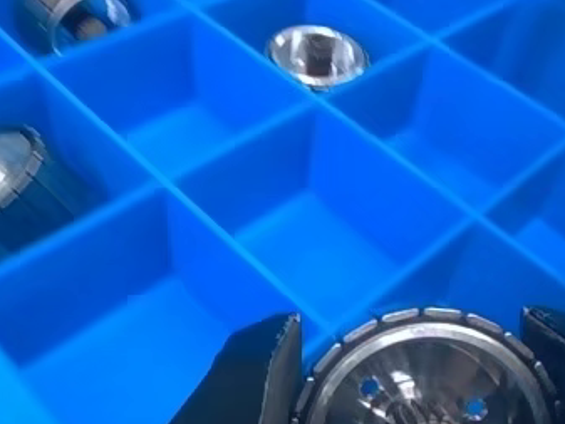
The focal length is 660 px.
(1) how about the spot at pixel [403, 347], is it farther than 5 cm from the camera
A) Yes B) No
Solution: A
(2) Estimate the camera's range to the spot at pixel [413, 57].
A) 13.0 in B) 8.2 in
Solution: B
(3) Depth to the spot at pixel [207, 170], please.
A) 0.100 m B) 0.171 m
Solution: B
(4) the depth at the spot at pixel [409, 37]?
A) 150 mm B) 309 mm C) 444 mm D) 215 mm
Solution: D
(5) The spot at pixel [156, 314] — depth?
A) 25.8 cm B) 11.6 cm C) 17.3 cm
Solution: C
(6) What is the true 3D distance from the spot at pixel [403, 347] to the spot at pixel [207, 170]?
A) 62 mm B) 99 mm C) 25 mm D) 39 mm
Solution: B
